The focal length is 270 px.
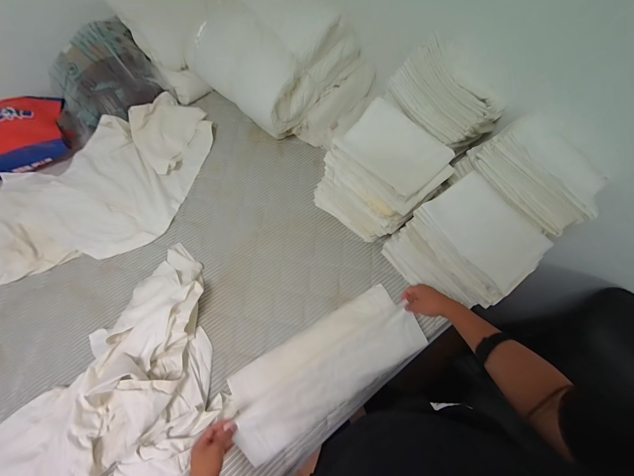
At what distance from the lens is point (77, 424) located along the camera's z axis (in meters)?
0.65

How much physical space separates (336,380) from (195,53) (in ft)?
3.96

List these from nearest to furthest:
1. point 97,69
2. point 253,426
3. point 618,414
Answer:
point 253,426 < point 618,414 < point 97,69

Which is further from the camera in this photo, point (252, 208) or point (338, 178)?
point (252, 208)

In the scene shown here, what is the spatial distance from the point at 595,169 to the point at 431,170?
358 millimetres

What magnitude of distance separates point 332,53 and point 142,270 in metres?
0.99

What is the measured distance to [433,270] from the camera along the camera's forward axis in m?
0.76

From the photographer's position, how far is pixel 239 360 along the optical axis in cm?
79.3

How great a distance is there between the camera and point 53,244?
0.94 metres

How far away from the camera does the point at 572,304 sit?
953 millimetres

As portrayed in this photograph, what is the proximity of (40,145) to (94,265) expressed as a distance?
21.17 inches

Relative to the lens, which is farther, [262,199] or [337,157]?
[262,199]

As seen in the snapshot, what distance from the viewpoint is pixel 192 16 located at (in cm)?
103.2

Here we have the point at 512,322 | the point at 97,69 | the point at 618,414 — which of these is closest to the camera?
the point at 618,414

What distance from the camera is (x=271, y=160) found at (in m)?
1.08

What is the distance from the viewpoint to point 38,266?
2.982ft

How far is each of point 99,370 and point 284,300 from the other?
1.694 ft

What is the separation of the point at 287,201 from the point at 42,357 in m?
0.89

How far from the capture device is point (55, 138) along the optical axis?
40.44 inches

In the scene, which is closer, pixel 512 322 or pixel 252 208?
pixel 252 208

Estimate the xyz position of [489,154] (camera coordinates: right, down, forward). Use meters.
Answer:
(0.430, -0.208, 0.670)

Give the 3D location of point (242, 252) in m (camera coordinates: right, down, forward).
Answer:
(-0.263, 0.050, 0.951)

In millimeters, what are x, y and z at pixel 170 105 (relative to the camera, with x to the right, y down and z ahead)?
(-623, -567, 1147)
